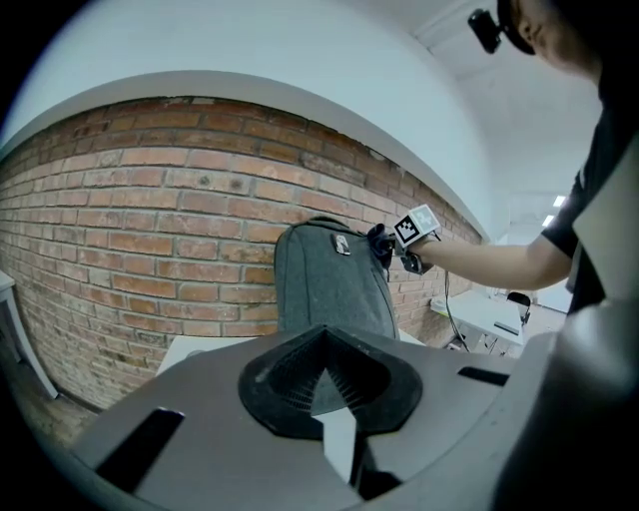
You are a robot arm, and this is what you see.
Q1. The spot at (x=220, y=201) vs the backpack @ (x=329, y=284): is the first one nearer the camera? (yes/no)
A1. No

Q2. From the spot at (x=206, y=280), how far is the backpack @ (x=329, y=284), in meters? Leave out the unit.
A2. 0.325

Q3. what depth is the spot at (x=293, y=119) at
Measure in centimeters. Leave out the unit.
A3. 36.1

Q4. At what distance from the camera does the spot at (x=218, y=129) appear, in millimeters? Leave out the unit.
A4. 286

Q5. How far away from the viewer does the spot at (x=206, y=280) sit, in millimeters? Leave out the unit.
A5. 337

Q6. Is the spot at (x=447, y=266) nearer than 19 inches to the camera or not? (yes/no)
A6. Yes

